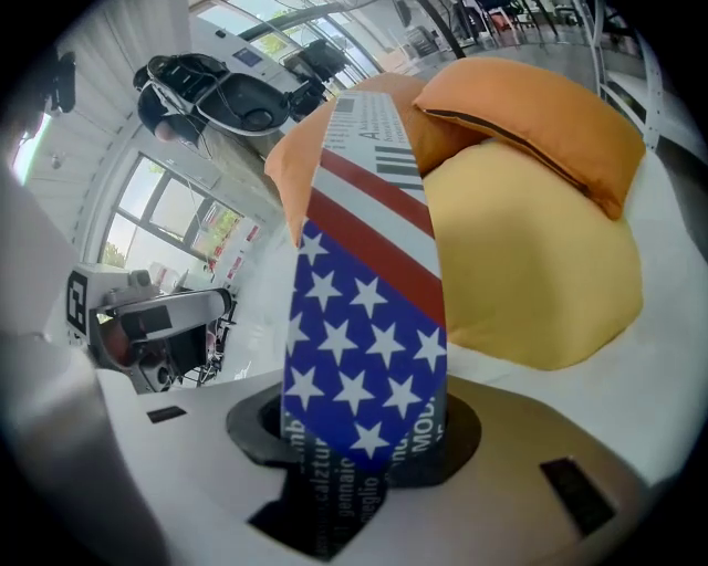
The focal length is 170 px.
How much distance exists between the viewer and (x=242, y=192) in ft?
5.72

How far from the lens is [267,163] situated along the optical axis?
0.41 m

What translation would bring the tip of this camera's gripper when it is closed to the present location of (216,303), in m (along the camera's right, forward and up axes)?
(-0.106, 0.009, 0.035)

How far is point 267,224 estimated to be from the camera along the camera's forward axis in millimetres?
2123

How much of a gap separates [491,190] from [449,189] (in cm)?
7.2

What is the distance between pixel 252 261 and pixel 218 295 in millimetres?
2401

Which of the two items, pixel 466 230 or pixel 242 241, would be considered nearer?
pixel 466 230

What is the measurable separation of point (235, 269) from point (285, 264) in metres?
2.13

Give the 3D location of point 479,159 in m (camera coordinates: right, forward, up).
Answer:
(0.202, 0.192, 0.193)

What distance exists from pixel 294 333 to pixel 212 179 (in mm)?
2527

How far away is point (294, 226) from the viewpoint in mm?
334

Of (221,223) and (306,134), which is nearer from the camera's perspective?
(306,134)

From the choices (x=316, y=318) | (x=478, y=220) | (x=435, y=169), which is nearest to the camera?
(x=316, y=318)

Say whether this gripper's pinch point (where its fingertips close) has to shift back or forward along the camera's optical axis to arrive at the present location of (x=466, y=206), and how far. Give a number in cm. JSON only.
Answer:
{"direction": "forward", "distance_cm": 8.5}

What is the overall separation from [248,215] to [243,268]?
0.73 metres

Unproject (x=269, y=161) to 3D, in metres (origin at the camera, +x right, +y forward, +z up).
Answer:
(-0.238, 0.390, 0.342)

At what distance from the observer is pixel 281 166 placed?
0.33m

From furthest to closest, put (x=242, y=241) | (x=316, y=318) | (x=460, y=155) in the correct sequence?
(x=242, y=241)
(x=460, y=155)
(x=316, y=318)

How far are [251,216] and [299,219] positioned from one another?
87.31 inches

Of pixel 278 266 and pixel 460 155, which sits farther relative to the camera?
pixel 278 266

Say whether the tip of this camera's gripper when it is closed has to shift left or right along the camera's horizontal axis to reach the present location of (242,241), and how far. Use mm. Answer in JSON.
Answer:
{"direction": "left", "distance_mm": 1504}

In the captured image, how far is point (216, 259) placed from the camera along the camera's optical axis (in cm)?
196.7

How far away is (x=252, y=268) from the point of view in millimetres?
2132

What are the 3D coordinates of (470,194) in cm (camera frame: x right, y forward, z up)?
(16.6, 19.1, 12.3)

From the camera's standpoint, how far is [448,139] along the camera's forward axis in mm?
235

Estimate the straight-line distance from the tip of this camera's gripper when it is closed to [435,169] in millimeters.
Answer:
365

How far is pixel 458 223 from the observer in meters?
0.20
